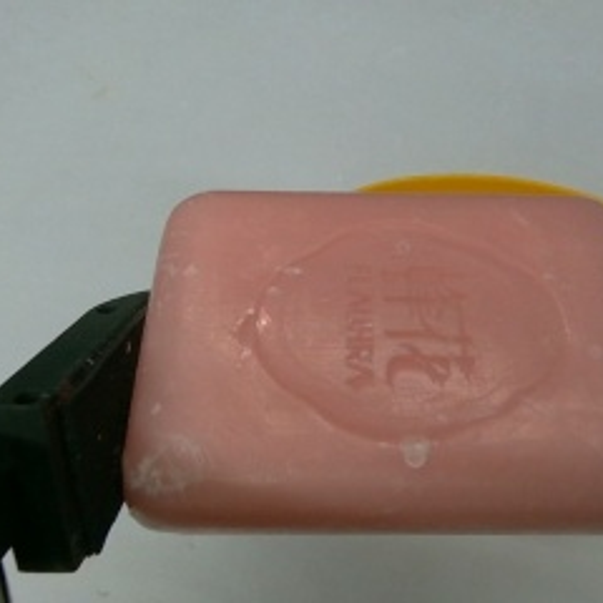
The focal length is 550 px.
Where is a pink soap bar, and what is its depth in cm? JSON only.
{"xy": [403, 378], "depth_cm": 7.4}
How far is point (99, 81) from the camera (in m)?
0.299
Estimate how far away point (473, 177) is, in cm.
17.4
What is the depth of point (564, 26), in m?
0.270
